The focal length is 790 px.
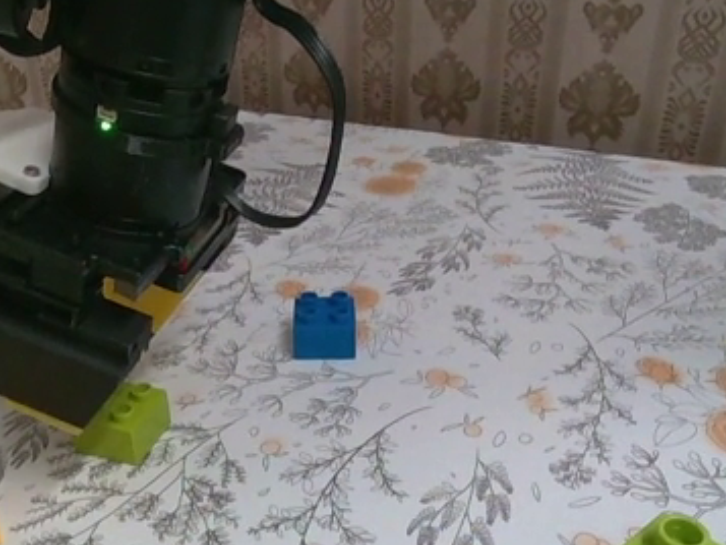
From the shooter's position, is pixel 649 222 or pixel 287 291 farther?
pixel 649 222

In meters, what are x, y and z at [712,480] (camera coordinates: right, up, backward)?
(0.140, -0.084, -0.327)

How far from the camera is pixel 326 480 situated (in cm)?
32.2

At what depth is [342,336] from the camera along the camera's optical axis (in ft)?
1.30

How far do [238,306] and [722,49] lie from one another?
1.529 ft

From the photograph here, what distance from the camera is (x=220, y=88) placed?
0.861 feet

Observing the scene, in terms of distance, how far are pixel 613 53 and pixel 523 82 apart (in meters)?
0.08

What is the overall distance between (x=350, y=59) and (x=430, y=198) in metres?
0.27

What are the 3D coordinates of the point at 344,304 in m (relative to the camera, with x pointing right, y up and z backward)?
(-0.010, -0.016, -0.409)

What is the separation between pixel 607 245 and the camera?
52.1 cm

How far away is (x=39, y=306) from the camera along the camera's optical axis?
0.872 ft

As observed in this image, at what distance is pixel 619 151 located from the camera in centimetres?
73.9

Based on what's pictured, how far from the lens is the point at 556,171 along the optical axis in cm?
63.8

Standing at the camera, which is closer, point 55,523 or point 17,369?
point 17,369

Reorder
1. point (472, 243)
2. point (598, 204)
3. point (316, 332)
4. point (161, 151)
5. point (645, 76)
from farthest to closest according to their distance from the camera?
point (645, 76) → point (598, 204) → point (472, 243) → point (316, 332) → point (161, 151)

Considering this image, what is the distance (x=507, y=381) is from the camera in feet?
1.27

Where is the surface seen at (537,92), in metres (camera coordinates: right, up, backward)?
(0.156, 0.162, -0.744)

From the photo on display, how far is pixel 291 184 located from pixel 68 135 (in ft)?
1.21

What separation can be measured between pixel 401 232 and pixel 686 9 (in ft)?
1.06

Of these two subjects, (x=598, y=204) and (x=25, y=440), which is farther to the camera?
(x=598, y=204)

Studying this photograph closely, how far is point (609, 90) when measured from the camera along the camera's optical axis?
720 mm

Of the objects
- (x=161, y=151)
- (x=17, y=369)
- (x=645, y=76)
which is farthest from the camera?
(x=645, y=76)

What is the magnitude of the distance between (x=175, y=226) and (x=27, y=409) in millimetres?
92
